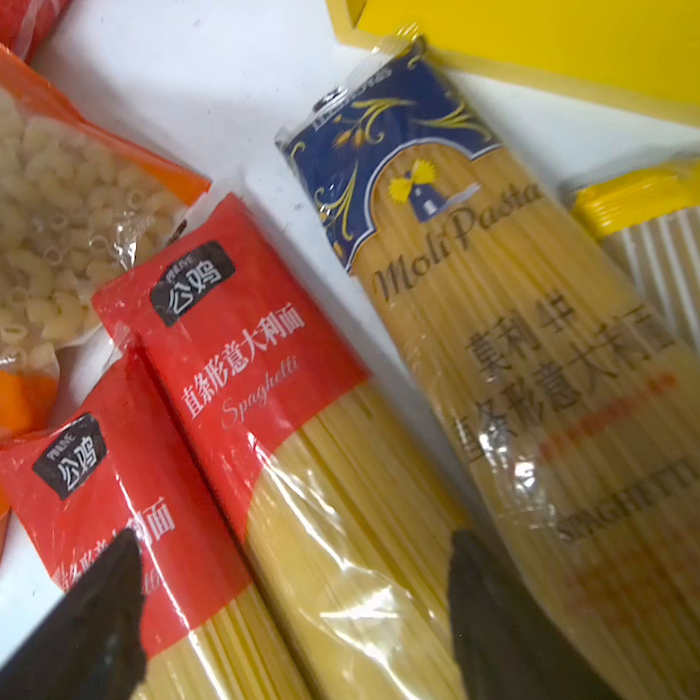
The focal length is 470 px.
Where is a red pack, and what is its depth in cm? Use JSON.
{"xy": [99, 477], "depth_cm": 18.1}
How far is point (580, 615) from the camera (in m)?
0.134
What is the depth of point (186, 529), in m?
0.172
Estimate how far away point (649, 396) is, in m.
0.136
